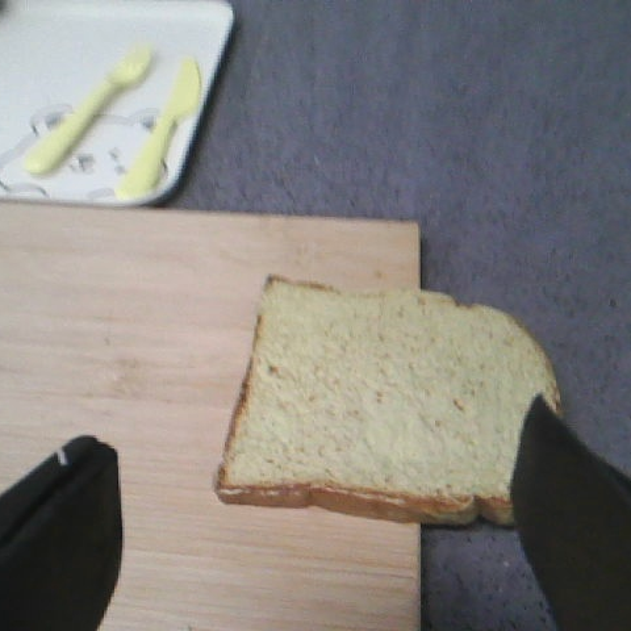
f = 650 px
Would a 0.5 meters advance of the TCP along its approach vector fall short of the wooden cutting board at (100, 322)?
No
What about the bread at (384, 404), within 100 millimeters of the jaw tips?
No
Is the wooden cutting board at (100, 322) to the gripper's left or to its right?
Left
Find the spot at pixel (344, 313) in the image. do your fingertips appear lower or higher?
Lower
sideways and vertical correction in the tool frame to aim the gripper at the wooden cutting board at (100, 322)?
Left by 0.108 meters and down by 0.059 meters
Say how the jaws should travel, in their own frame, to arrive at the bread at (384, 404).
Right by 0.034 meters, down by 0.074 meters and forward by 0.157 meters
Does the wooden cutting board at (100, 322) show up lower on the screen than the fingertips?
No
